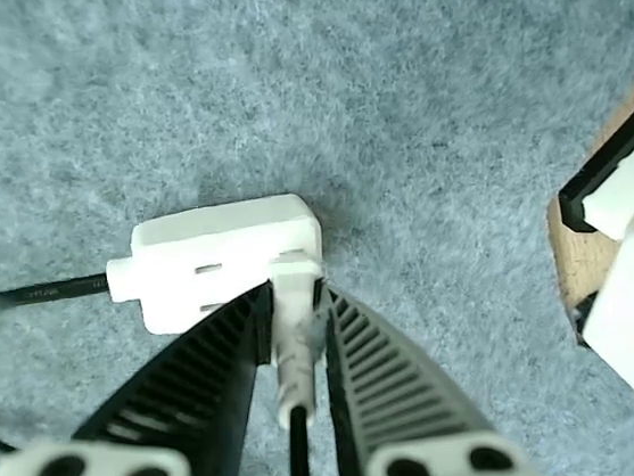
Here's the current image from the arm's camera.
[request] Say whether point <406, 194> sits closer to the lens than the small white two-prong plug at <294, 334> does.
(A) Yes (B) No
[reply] (B)
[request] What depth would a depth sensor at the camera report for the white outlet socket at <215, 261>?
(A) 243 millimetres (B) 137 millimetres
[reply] (B)
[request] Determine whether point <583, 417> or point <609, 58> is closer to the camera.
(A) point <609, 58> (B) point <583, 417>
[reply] (A)
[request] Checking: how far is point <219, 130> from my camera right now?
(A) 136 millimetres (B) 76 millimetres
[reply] (A)
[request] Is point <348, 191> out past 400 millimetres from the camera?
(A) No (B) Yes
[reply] (A)
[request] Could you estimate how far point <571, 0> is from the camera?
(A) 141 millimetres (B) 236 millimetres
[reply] (A)
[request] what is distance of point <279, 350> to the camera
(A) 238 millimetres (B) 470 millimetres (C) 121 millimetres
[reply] (C)
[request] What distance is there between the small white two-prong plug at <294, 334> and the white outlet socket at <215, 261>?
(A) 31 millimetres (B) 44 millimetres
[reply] (A)
